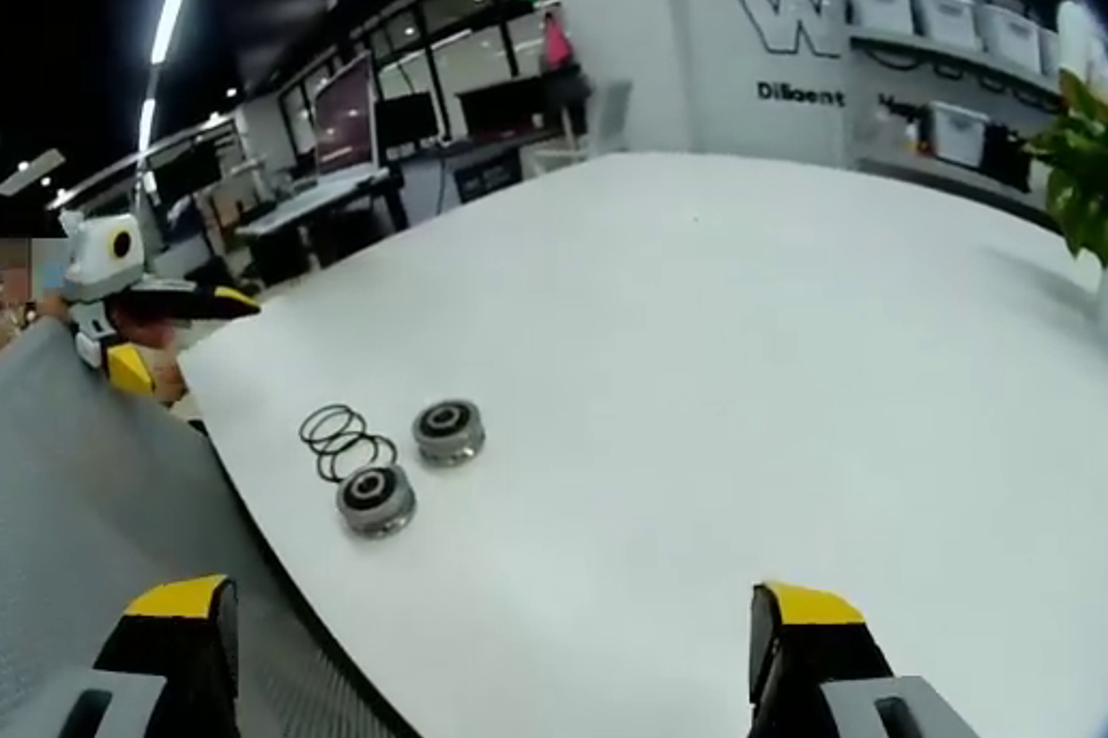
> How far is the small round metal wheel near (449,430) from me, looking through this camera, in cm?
It's roughly 24.9 centimeters from the lens.
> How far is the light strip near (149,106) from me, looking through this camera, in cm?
It's roughly 300.9 centimeters from the lens.
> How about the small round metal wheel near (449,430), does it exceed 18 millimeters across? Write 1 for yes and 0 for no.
1
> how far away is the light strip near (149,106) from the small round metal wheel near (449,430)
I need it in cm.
Approximately 512.0 centimeters.
